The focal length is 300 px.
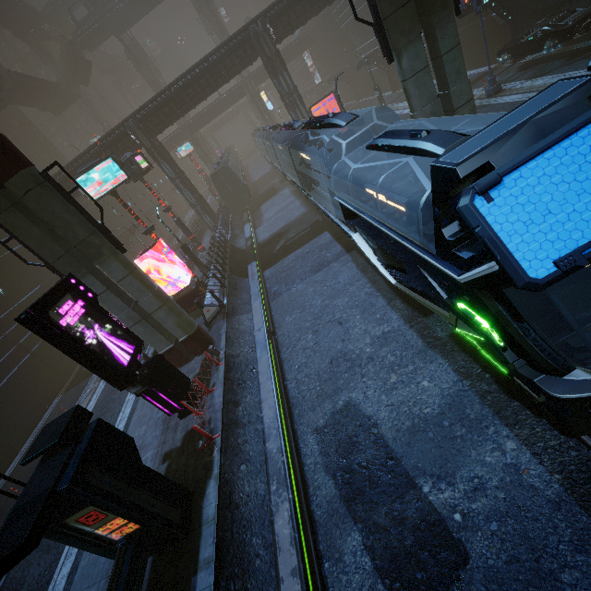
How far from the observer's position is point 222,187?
31.5m

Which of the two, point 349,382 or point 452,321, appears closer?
point 452,321

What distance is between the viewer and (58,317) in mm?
8305

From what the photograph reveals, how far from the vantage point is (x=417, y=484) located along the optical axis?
260 inches

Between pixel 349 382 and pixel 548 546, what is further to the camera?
pixel 349 382

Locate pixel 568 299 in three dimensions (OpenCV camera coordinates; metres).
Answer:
(4.34, 0.07, 4.70)

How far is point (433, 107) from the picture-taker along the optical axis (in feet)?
34.4

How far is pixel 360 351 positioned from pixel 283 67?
27.7 metres

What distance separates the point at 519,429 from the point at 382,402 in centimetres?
315

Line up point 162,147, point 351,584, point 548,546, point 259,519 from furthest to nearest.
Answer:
point 162,147 > point 259,519 > point 351,584 > point 548,546

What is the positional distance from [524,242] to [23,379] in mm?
26692

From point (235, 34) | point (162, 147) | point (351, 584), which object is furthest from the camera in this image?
point (162, 147)

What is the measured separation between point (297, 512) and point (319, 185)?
13513 millimetres

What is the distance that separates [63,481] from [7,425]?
17.2m

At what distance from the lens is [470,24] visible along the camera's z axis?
22297 millimetres

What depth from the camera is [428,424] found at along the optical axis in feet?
24.2

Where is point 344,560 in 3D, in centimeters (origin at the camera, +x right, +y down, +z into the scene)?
(105, 564, 630)

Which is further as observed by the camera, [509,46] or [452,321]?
[509,46]

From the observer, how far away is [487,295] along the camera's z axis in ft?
13.6

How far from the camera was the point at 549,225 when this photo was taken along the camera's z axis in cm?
313

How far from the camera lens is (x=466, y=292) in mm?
4469

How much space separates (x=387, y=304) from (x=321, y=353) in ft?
10.3

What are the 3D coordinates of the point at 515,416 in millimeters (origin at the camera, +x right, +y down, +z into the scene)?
(4871, 2686, 6535)
